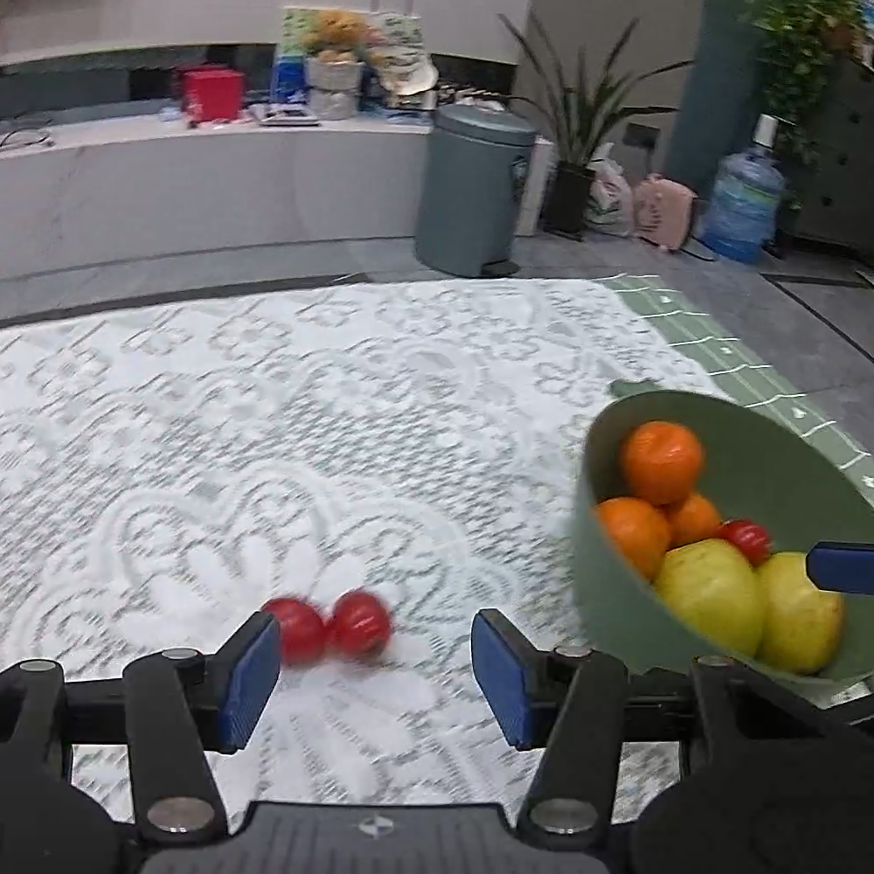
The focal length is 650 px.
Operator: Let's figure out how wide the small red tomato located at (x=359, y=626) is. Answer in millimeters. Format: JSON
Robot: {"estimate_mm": 26}
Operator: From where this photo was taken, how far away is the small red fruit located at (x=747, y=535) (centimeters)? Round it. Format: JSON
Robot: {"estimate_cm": 31}
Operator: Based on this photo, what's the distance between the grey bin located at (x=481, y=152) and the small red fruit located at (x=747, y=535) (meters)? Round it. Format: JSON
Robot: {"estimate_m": 1.30}
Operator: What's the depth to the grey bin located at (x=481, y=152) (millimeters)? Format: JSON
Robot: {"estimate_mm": 1355}
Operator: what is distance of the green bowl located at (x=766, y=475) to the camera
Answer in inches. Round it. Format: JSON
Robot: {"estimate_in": 14}
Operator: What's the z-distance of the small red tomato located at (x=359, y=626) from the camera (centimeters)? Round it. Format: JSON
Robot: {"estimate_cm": 28}
